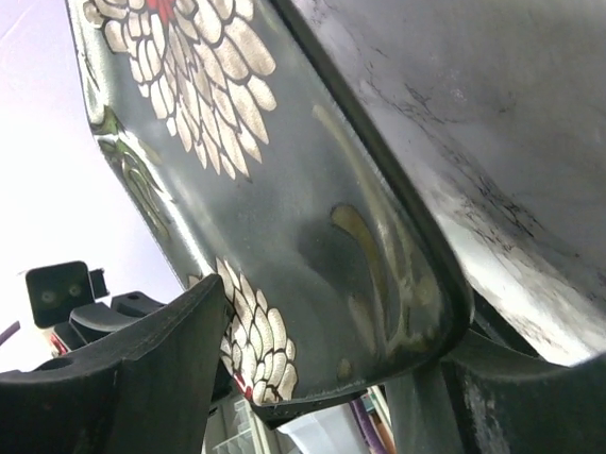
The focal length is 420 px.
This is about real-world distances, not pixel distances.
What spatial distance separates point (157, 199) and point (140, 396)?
16.7 cm

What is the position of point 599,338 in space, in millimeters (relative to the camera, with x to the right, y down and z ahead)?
(87, 33, 119)

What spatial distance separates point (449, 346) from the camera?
3.16 inches

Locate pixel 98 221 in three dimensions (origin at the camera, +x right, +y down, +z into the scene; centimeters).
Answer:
(-24.7, -0.6, 50.9)

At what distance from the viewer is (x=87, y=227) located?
510 millimetres

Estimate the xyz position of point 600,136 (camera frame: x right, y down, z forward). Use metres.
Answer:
(0.059, -0.018, 0.080)

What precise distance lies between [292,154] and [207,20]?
0.05 metres

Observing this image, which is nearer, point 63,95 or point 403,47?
point 403,47

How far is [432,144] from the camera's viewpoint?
0.527ft

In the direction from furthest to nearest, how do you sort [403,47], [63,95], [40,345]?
[63,95] → [40,345] → [403,47]

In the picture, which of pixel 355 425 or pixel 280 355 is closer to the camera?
pixel 280 355

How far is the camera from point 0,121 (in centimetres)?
41.8

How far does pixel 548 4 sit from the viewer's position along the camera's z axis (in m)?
0.08

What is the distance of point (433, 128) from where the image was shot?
0.499ft

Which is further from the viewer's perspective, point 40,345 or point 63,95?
point 63,95

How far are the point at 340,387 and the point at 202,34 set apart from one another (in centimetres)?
11.6

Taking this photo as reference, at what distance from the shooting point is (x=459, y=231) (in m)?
0.18

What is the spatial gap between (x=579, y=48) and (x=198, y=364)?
0.11m

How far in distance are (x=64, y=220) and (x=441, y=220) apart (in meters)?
0.46

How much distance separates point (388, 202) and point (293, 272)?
0.219ft

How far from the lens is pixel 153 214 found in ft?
0.78

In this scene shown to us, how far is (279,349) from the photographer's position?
182mm

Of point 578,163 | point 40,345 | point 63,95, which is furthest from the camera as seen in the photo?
point 63,95
